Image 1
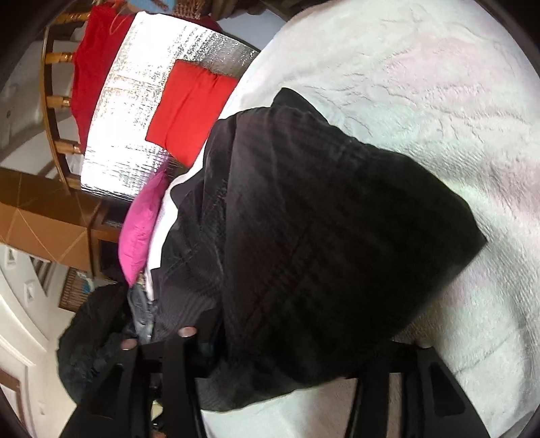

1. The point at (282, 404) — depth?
11.3 centimetres.
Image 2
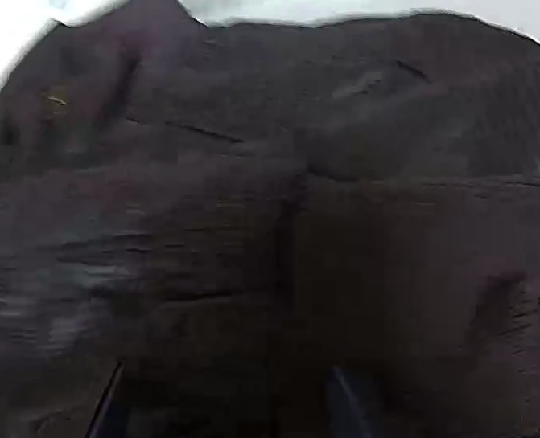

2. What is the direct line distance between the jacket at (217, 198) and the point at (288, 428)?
7.2 centimetres.
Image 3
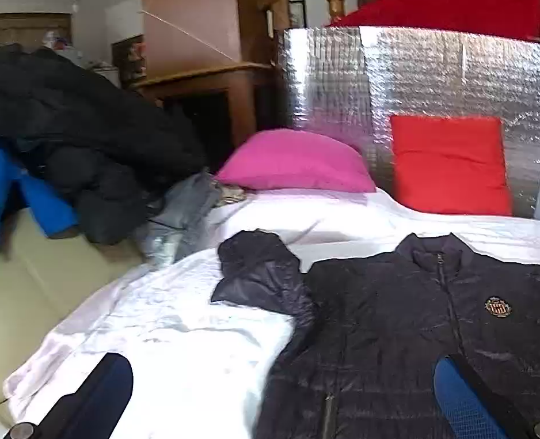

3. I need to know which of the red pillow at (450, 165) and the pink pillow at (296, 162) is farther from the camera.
The red pillow.
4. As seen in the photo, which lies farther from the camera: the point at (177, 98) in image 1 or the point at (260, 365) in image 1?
The point at (177, 98) in image 1.
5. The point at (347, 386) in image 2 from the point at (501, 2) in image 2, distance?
22.7 centimetres.
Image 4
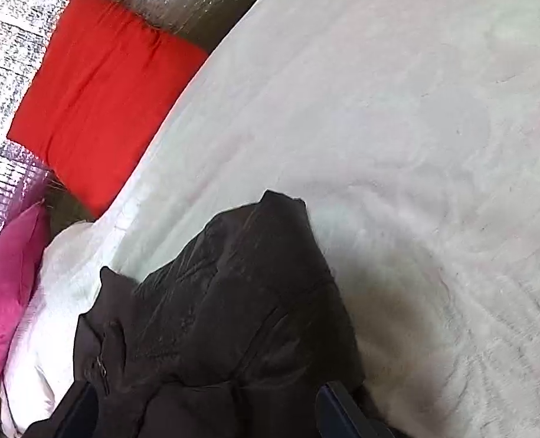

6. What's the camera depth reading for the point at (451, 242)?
16.1 centimetres.
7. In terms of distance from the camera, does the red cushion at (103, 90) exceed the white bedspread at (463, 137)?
Yes.
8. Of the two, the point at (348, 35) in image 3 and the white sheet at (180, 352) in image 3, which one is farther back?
The point at (348, 35) in image 3.
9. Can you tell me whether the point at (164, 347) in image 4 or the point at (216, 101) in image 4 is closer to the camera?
The point at (164, 347) in image 4.
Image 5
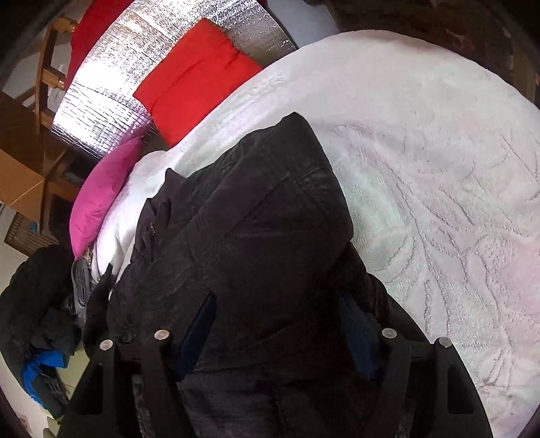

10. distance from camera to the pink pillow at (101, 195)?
39.7 centimetres.
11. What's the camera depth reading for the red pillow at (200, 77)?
45.6 centimetres.
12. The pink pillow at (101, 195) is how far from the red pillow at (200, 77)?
43.7 centimetres.
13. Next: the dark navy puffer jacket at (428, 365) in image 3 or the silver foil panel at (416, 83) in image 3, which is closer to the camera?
The dark navy puffer jacket.
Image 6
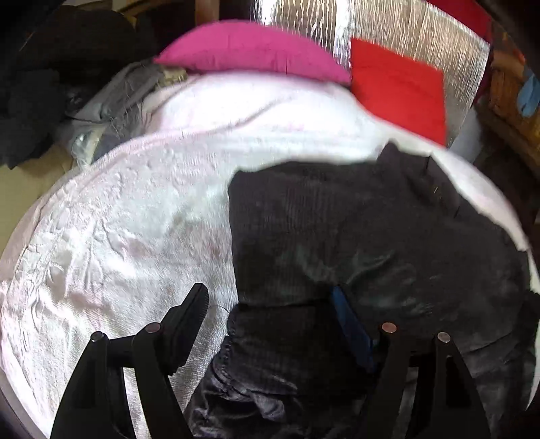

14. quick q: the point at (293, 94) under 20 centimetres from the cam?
No.
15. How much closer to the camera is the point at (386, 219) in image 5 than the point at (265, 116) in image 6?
22.4 centimetres.
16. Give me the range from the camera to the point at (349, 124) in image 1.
12.3 centimetres.
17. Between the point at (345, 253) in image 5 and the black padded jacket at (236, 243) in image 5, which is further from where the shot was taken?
The black padded jacket at (236, 243) in image 5.
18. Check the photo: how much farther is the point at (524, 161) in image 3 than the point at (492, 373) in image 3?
68.6 centimetres.
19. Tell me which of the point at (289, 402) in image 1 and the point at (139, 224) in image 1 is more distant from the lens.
The point at (139, 224) in image 1.
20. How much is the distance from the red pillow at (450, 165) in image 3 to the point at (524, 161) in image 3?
35.4 centimetres.
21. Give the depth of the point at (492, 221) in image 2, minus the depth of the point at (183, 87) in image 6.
-20.3 centimetres.
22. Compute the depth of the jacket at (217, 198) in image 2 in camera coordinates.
15.2 centimetres.
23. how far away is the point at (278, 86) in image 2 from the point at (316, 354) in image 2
11.9 centimetres.
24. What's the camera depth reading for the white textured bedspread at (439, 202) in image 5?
10.0 centimetres.
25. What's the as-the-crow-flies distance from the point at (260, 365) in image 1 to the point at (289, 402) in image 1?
6.8 centimetres.
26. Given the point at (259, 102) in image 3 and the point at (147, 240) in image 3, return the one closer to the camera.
The point at (147, 240) in image 3.
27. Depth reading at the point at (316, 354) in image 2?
12.6 centimetres.
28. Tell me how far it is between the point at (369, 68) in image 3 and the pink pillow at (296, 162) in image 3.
55.5 centimetres.
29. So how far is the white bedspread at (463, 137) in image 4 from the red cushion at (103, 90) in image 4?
62.0 centimetres.
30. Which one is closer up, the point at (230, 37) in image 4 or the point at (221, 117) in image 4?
The point at (221, 117) in image 4.
